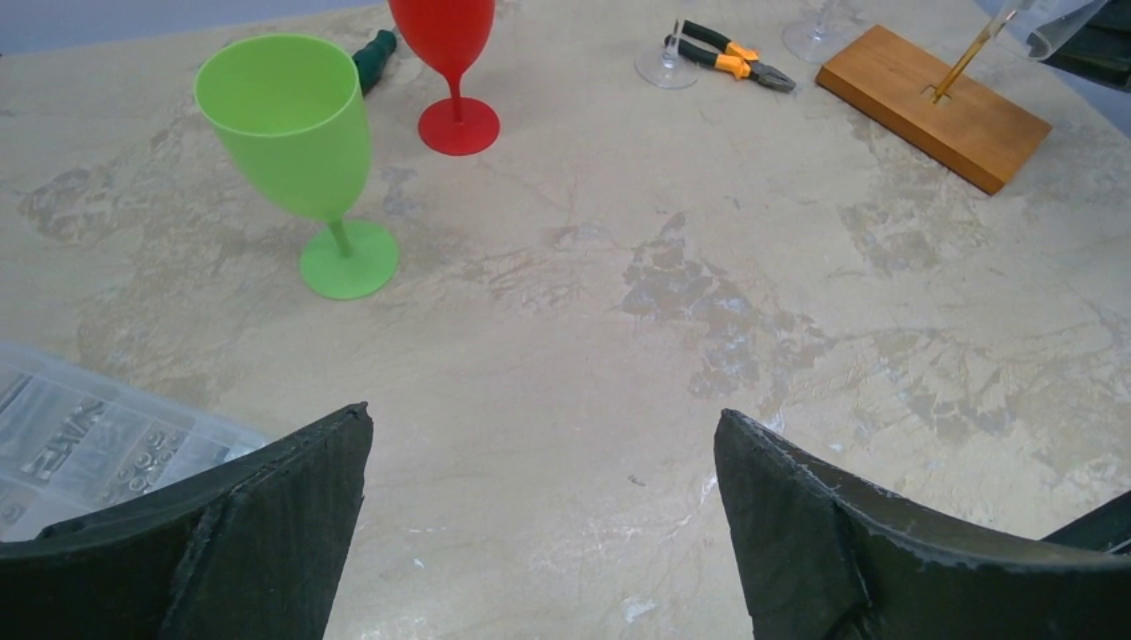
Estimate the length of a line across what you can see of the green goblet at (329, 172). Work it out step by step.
Real size ~ 18.0 cm
Edges: (248, 39), (391, 274)
Size in pixels = sqrt((391 - 248)**2 + (274 - 39)**2) = 275 px
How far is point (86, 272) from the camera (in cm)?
42.3
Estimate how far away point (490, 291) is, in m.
0.45
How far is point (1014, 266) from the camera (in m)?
0.51
